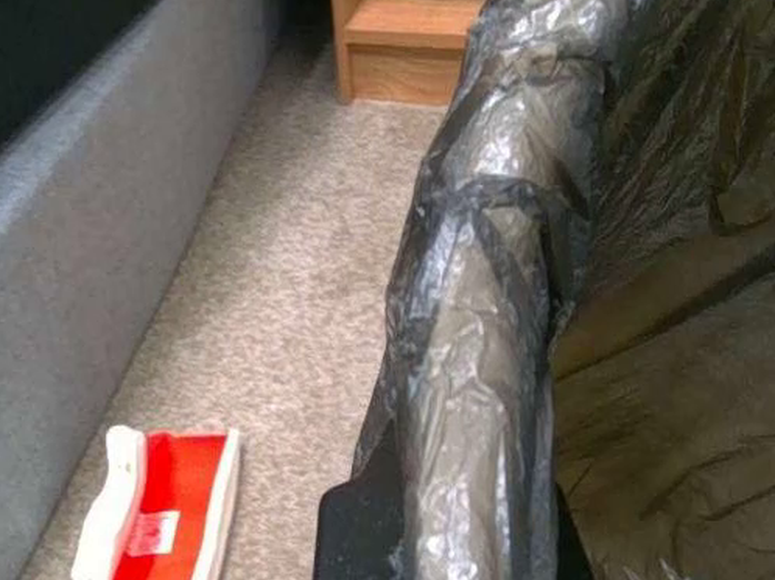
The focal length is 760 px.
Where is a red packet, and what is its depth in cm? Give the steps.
Location: (154, 531)
Endpoints: (81, 535), (222, 566)
Size in the image = √((222 - 81)² + (566 - 535)²) = 144 px
True size ≈ 10.2 cm
Distance from the camera = focal length × true size / size in the image = 760 × 10.2 / 144 = 53.8 cm
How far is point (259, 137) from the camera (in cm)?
82.4
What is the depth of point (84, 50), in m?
0.571
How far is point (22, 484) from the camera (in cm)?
55.1
